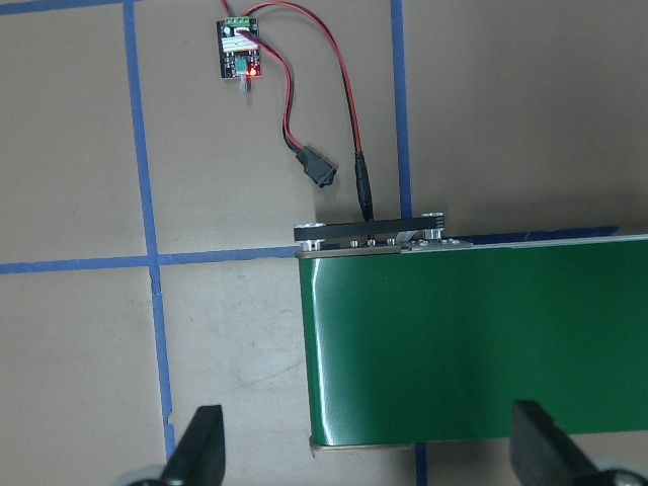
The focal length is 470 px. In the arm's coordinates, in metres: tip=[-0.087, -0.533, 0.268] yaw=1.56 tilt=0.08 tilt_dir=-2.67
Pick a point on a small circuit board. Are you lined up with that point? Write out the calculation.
Small circuit board: at (239, 53)
Going straight down, the gripper lands at: (355, 308)
Error right in the picture ~ -0.096 m
Error up in the picture ~ 0.218 m
Picture right, in the arm's axes = (cos(yaw), sin(yaw)) = (cos(1.56), sin(1.56)) = (0.011, 1.000)
Picture up, in the arm's axes = (-sin(yaw), cos(yaw)) = (-1.000, 0.011)
Move = error right * picture right + error up * picture up = -0.096 * (0.011, 1.000) + 0.218 * (-1.000, 0.011) = (-0.219, -0.094) m
New position = tip + move = (-0.087, -0.533) + (-0.219, -0.094) = (-0.306, -0.627) m
Distance to move = sqrt((-0.219)**2 + (-0.094)**2) = 0.238 m
Lined up (within 0.02 m)? 0.238 >= 0.02, so no
